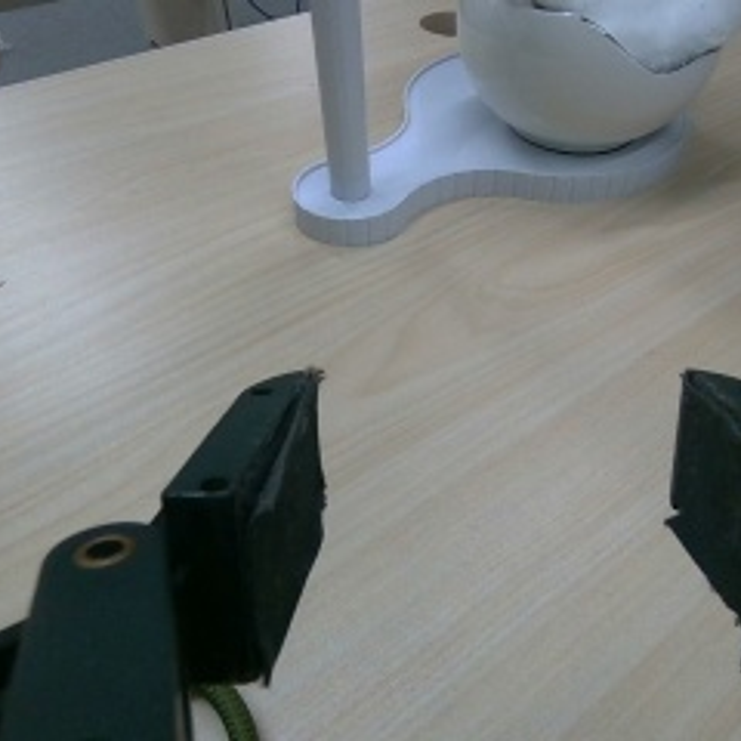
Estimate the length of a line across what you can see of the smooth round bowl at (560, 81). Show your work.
Real size ≈ 11.4 cm
Edge pixels: (460, 53), (681, 112)
Size in the image = √((681 − 460)² + (112 − 53)²) = 229 px
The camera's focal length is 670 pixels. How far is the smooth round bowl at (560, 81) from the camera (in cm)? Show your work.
Distance from the camera = focal length × real size ÷ size in the image = 670 × 11.4 ÷ 229 = 33.4 cm
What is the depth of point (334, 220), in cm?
31.3
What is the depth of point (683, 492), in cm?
10.0
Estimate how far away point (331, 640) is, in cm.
19.4
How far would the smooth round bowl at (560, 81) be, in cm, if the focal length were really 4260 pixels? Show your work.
Distance from the camera = focal length × real size ÷ size in the image = 4260 × 11.4 ÷ 229 = 212.1 cm
